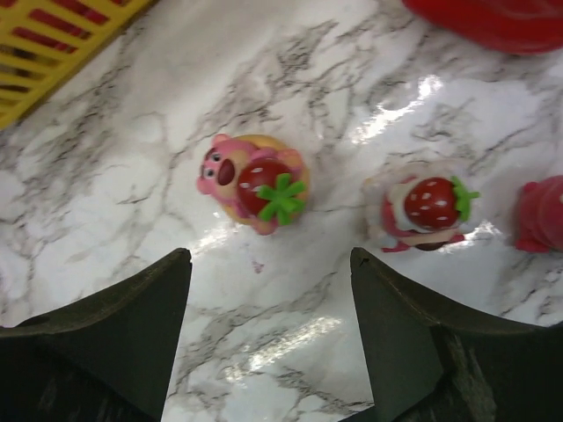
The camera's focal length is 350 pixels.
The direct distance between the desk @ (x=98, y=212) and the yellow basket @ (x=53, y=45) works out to 108 millimetres.
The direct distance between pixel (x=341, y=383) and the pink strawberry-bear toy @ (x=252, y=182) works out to 139 millimetres.
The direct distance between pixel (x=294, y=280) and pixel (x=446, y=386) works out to 152 millimetres.
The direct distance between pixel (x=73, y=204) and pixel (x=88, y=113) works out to 66 millimetres.
